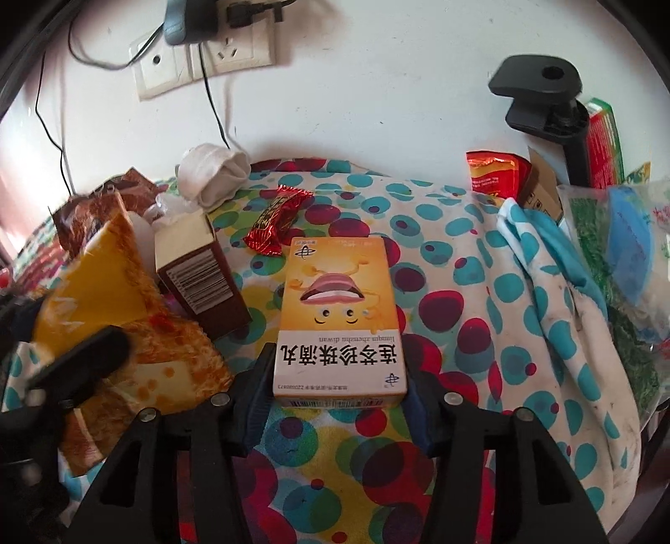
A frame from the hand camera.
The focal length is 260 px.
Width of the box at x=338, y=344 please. about 5.0 cm
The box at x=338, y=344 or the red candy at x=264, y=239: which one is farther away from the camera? the red candy
